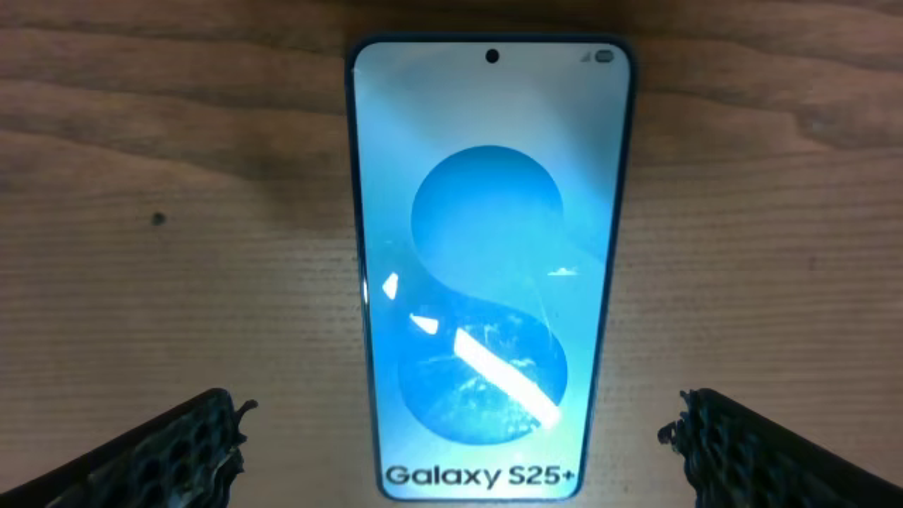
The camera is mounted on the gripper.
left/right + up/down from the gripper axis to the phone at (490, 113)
0.010 meters to the right, 0.053 meters up

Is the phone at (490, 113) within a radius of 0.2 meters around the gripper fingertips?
yes

